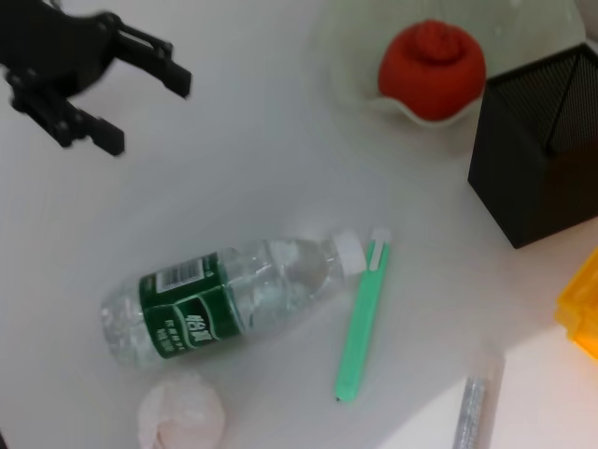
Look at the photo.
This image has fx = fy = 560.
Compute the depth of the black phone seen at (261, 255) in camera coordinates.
not in the image

Tell me the distance from the viewpoint to the bottle seen at (225, 299).
14.8 inches

